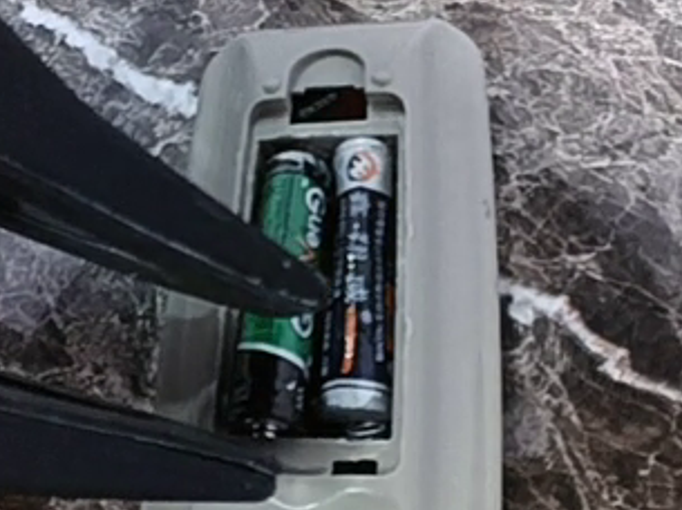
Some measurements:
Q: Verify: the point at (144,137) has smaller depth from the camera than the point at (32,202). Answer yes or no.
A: No.
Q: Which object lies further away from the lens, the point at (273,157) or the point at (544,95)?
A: The point at (544,95).
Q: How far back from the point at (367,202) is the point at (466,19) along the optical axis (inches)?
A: 1.6 in.
